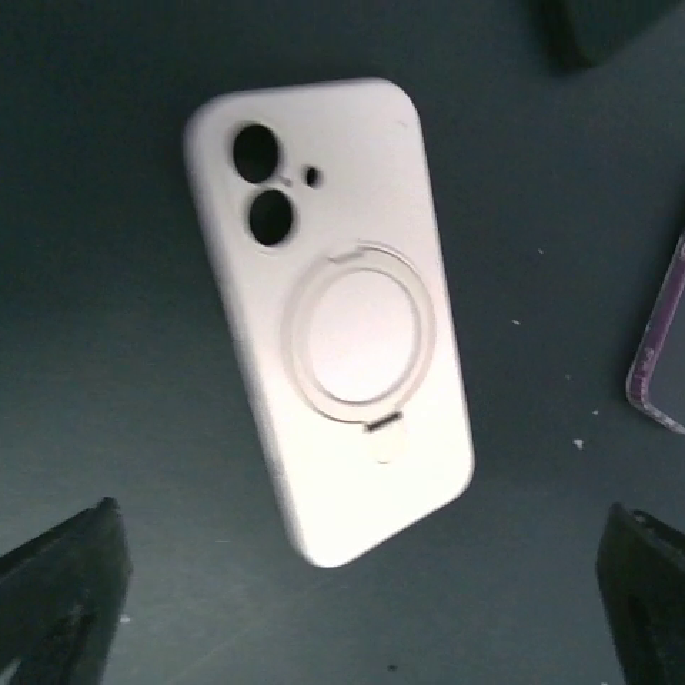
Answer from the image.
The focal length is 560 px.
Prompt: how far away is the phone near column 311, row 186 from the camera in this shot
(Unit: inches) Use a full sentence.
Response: The phone near column 311, row 186 appears at a camera distance of 6.4 inches.

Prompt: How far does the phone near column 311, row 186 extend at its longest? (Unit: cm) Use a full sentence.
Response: The actual length of the phone near column 311, row 186 is close to 14.9 centimetres.

